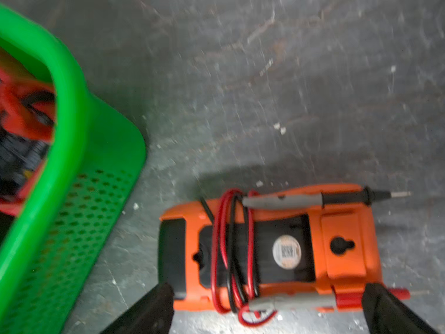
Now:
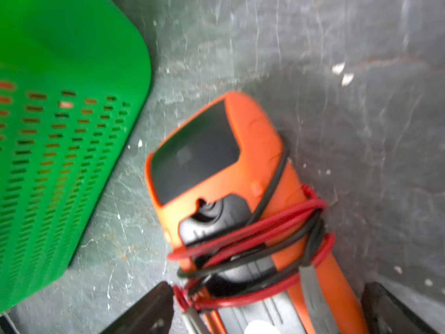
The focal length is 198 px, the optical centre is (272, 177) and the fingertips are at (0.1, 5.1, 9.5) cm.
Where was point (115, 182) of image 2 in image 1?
[108, 249]
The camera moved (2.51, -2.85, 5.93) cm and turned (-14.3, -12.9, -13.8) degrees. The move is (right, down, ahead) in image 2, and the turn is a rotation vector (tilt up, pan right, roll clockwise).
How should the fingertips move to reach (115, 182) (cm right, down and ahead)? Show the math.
Match in image 1: (108, 249)
Lens distortion: small
Corrected for the turn = (108, 249) rotated by (14.3, 12.9, 13.8) degrees = (171, 162)
Disparity in x = 171 - 115 = 56 px
Pixels from centre = 171 - 272 = -101 px
Depth = (focal length × move right - pixels from centre × move ahead) / disparity = (198 × 2.51 - (-101) × 5.93) / 56 = (496.98 - (-598.93)) / 56 = 1095.91 / 56 = 19.6 cm
Right of the camera = (x - centre x) × depth / focal length = (115 - 272) × 19.6 / 198 = -15.5 cm
Down from the camera = (y - centre y) × depth / focal length = (182 - 177) × 19.6 / 198 = 0.5 cm
Offset = (right, down, depth) - fingertips = (-15.5, 0.5, 19.6) - (0.1, 5.1, 9.5) = (-15.6, -4.6, 10.1) cm
Between the fingers? no
